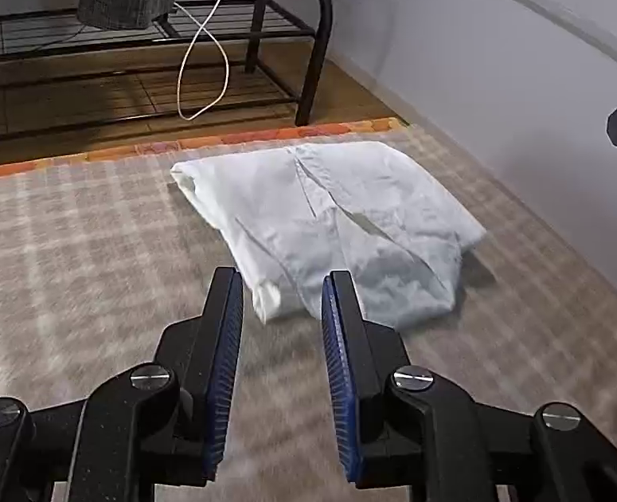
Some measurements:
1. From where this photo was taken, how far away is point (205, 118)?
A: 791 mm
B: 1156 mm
B
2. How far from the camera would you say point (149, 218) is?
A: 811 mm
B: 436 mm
B
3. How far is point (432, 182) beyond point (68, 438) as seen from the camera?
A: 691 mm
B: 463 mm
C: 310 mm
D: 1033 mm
B
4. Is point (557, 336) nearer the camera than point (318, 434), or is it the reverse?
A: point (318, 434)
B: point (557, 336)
A
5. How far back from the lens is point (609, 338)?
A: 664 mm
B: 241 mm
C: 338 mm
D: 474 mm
D
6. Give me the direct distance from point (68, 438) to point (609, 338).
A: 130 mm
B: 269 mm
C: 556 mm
C
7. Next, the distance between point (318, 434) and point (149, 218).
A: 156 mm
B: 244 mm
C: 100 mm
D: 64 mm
B
